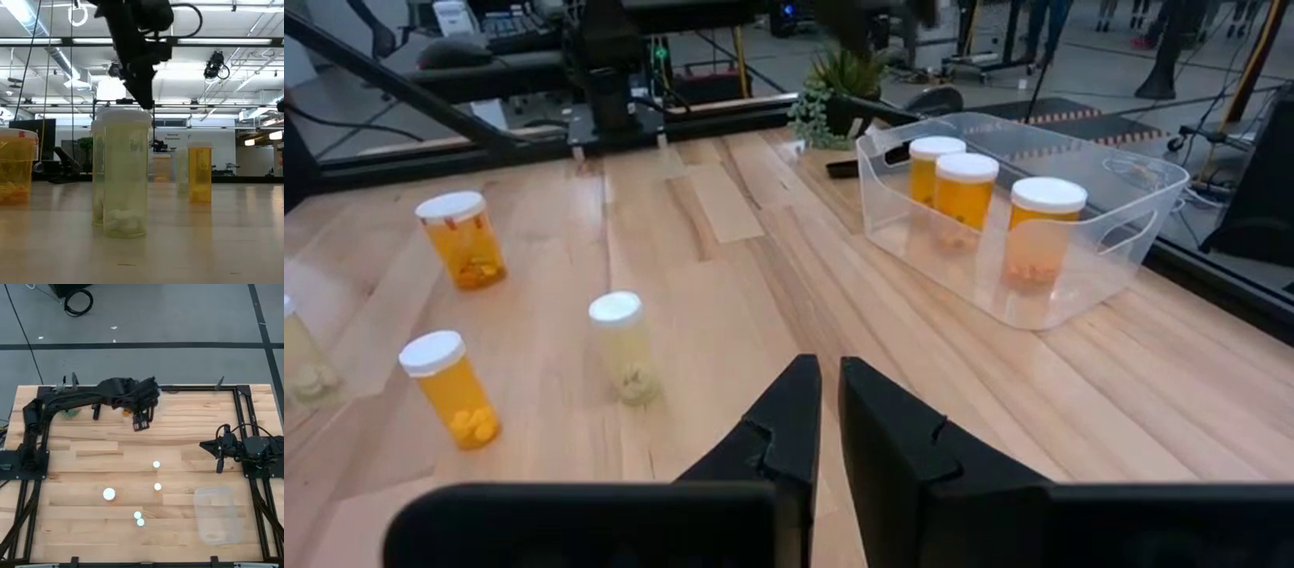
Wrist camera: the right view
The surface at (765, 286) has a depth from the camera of 396 millimetres.
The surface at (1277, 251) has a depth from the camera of 1990 millimetres.
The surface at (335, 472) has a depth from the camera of 264 millimetres.
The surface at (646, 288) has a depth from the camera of 402 millimetres.
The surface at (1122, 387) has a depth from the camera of 290 millimetres.
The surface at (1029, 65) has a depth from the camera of 4498 millimetres.
